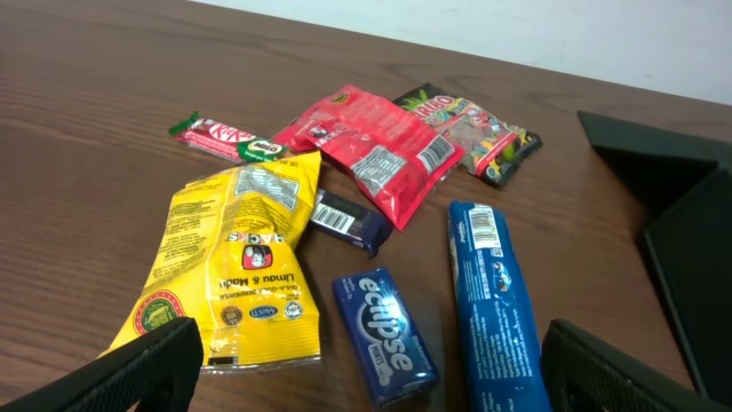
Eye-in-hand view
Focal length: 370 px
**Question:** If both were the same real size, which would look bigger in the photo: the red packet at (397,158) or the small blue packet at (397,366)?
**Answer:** the small blue packet

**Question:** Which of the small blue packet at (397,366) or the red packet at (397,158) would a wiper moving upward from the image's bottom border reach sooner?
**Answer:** the small blue packet

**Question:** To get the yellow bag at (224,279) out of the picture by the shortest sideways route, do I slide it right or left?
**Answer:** left

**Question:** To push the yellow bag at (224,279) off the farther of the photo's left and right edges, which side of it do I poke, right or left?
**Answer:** left

